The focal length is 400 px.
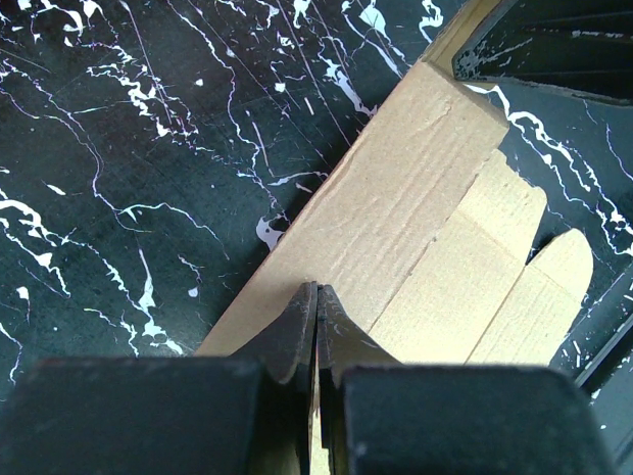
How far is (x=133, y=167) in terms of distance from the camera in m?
0.232

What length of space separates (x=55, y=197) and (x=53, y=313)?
0.065 metres

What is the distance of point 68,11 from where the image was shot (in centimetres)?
23.1

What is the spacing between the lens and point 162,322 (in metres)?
0.230

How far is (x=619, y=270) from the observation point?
0.286 meters

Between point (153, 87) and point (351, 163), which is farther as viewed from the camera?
point (153, 87)

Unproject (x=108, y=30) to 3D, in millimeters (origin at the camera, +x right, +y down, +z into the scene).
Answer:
(-122, -122, 234)

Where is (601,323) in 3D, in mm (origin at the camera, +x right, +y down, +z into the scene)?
(207, 62, 283)

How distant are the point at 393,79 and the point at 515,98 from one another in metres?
0.091

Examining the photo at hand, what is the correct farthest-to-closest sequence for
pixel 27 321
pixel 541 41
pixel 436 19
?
1. pixel 436 19
2. pixel 27 321
3. pixel 541 41

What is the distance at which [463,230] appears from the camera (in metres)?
0.260

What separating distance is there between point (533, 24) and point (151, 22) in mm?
207

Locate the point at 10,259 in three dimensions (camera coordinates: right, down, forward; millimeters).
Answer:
(-168, 12, 219)

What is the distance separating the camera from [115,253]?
8.98 inches

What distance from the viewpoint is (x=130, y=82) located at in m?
0.235

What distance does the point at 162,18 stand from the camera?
0.240 metres

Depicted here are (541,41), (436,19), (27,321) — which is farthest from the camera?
(436,19)

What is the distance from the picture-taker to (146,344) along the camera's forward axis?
22.8 centimetres

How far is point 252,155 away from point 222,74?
0.175ft

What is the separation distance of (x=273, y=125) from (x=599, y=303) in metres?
0.263

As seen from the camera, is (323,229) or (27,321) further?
(27,321)

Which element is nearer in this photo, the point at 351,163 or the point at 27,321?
the point at 351,163

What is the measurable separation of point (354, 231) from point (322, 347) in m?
0.076
